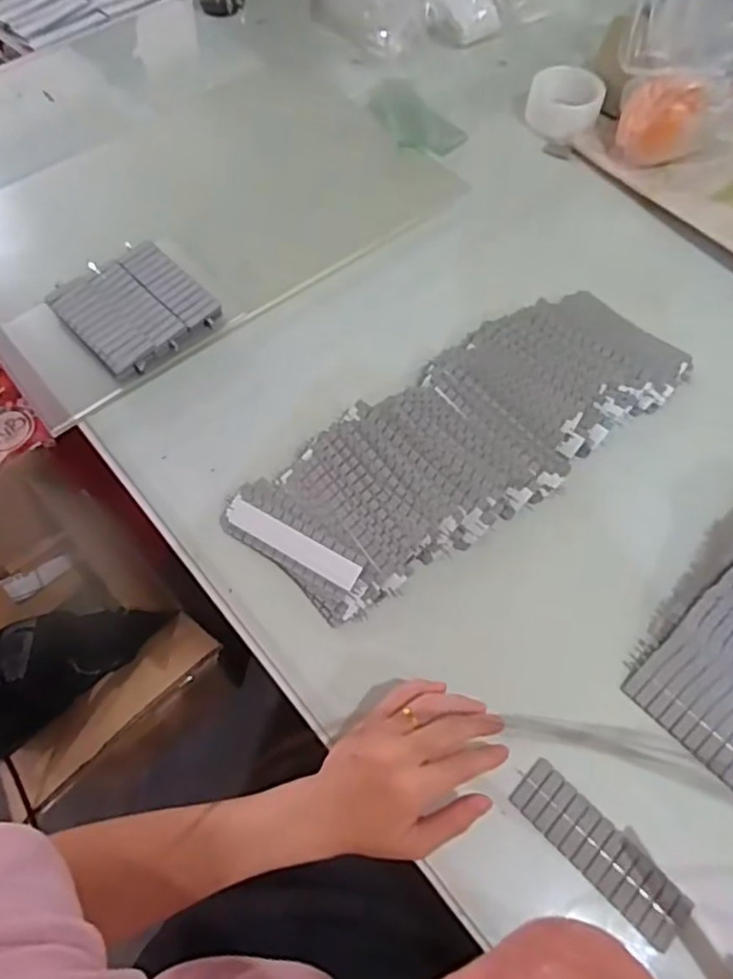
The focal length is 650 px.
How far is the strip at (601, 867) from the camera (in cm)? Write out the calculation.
Edge pixels: (525, 774), (678, 929)
Physical span ≈ 14.9 cm
Span in the image = √((678 − 525)² + (929 − 774)²) = 218 px
Depth = focal length × physical span ÷ span in the image = 650 × 14.9 ÷ 218 = 44.4 cm
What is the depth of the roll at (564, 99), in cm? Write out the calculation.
Edge pixels: (525, 104), (602, 104)
Physical span ≈ 9.5 cm
Span in the image = 602 − 525 = 77 px
Depth = focal length × physical span ÷ span in the image = 650 × 9.5 ÷ 77 = 80.2 cm
